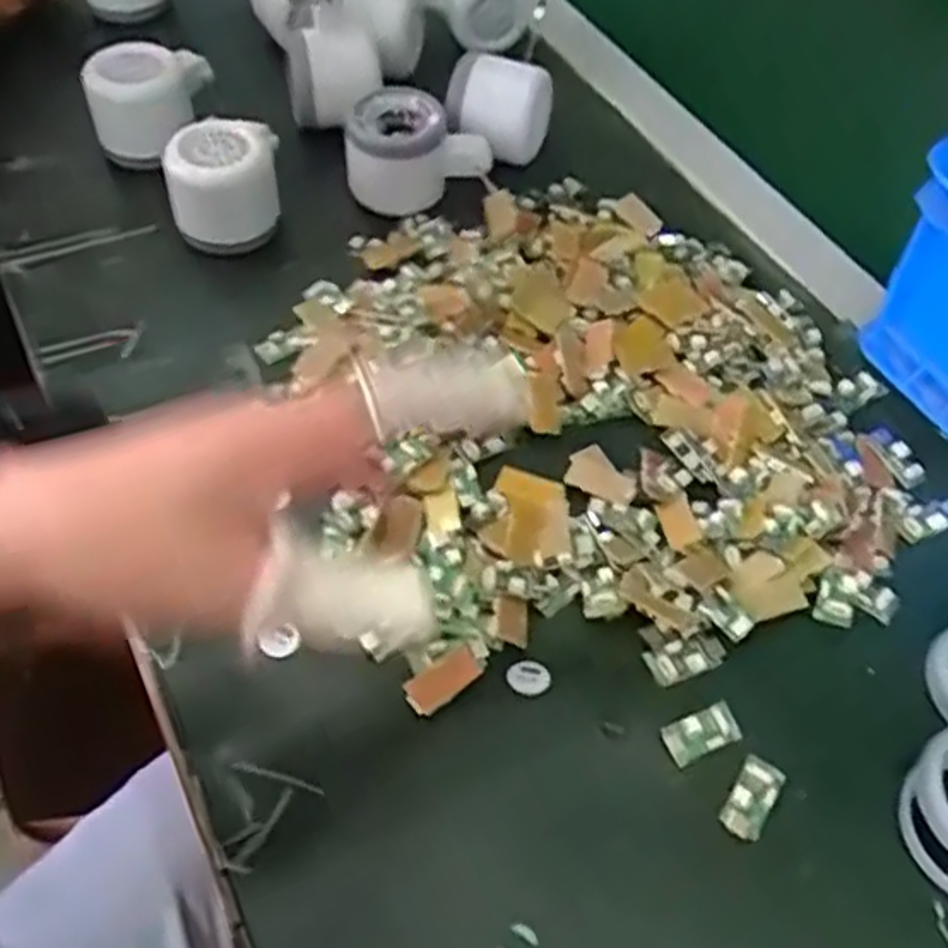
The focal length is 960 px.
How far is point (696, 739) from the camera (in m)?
0.387
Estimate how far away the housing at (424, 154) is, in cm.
60.5
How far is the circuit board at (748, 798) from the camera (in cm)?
37.6
